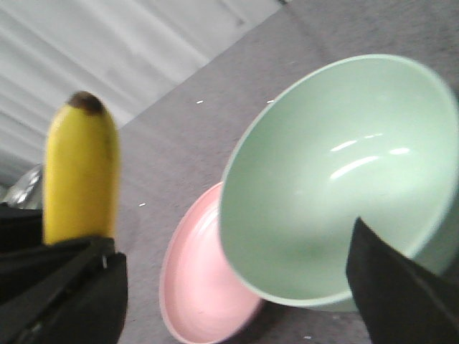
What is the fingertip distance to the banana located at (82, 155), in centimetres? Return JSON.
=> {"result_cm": 6.5}
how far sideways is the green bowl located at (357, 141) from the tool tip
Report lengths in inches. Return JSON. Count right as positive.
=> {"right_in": 4.6}
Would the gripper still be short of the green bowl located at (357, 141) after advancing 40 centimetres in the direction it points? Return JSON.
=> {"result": false}
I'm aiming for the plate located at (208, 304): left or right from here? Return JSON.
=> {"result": "left"}
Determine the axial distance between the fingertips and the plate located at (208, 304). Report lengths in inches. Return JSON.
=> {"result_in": 8.8}
